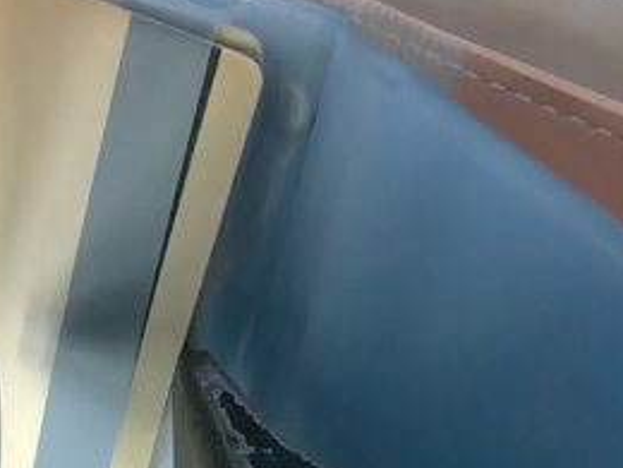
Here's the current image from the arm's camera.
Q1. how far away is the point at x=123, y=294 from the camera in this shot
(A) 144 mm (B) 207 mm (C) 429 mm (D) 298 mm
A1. (A) 144 mm

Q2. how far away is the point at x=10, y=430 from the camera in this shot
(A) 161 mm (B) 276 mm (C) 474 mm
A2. (A) 161 mm

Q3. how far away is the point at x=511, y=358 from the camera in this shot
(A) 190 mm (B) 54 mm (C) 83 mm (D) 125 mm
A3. (D) 125 mm

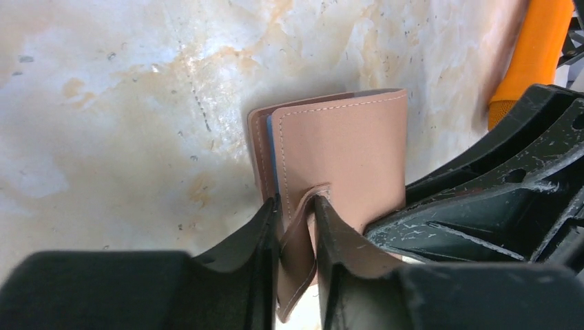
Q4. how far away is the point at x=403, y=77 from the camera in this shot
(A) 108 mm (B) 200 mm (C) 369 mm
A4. (B) 200 mm

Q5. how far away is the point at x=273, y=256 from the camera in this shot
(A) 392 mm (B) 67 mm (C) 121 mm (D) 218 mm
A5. (C) 121 mm

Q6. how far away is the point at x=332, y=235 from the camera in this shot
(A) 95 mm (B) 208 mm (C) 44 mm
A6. (A) 95 mm

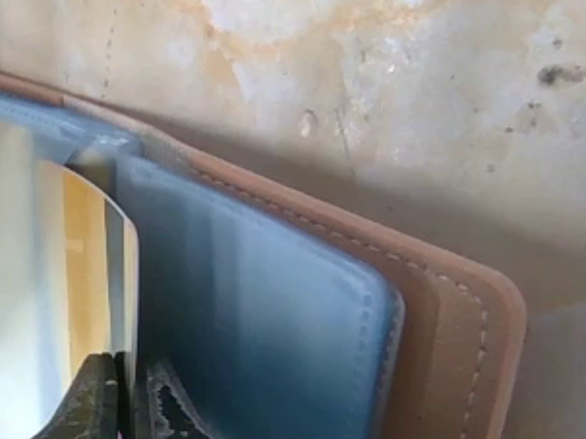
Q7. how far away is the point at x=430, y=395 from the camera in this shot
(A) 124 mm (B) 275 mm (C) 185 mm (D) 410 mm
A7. (A) 124 mm

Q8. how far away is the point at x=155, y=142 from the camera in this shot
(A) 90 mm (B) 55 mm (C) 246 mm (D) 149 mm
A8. (D) 149 mm

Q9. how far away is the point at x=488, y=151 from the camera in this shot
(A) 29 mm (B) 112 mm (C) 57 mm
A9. (B) 112 mm

